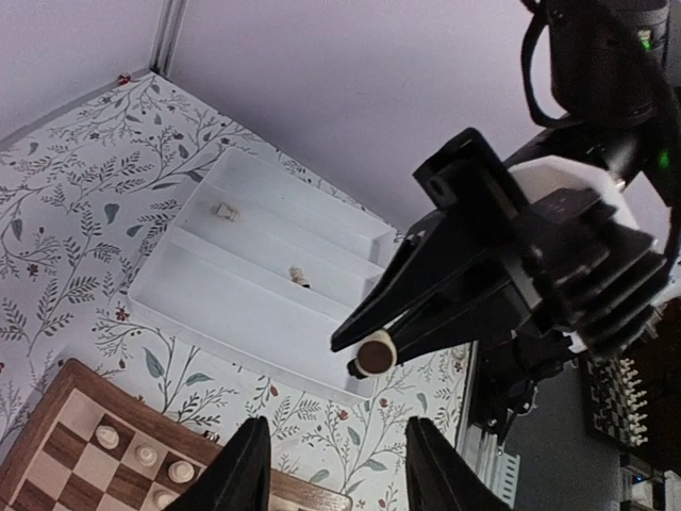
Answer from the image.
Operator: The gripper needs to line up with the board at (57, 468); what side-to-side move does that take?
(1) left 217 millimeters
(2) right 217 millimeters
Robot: 1
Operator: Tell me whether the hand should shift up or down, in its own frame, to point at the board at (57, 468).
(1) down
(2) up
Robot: 1
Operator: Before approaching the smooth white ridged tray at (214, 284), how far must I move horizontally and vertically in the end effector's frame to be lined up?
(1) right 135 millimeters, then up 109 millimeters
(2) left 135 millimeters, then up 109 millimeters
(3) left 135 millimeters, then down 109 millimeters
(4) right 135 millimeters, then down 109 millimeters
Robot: 3
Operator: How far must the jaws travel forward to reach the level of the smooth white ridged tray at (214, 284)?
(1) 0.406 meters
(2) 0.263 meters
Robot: 2
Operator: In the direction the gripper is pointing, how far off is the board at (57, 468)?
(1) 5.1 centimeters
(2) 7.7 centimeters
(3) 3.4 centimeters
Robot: 3
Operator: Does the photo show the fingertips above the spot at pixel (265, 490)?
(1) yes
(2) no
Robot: 1
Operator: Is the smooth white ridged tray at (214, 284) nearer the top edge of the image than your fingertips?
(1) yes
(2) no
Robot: 1
